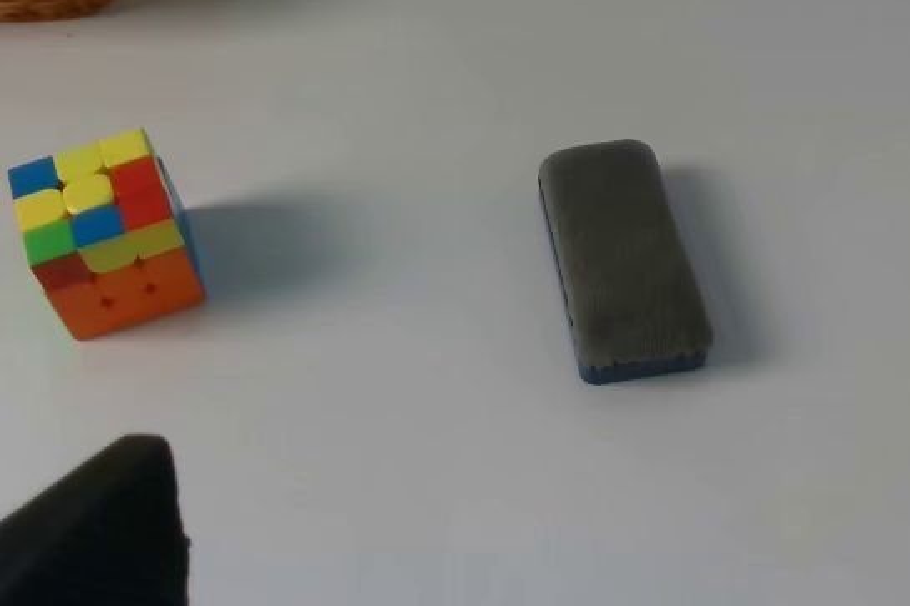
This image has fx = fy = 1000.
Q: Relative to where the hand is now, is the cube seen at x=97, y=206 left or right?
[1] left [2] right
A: [1] left
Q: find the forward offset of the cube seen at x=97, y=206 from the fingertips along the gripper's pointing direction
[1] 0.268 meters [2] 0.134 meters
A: [1] 0.268 meters
